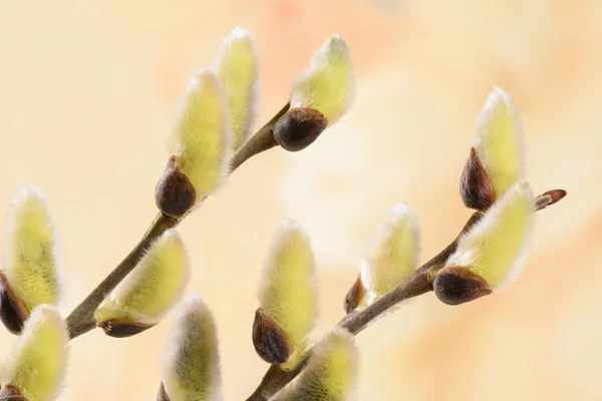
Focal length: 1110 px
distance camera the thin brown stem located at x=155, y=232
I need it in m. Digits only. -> 0.177
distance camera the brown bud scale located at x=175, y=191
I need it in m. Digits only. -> 0.166
